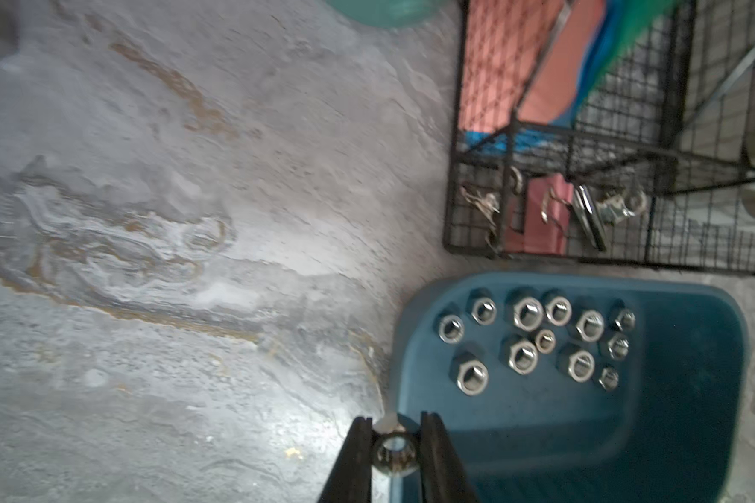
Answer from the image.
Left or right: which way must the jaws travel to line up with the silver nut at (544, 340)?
right
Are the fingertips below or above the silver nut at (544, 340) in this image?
below
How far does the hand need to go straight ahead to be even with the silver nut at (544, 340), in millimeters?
112 millimeters
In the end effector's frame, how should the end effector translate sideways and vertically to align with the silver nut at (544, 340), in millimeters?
right: 116 millimeters, down: 65 millimeters
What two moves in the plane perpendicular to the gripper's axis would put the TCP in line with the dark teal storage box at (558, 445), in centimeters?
right: 13.5 centimeters, down: 14.6 centimeters
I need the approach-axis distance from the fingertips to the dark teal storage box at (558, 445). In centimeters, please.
8.5 centimeters
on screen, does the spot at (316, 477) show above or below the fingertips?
below
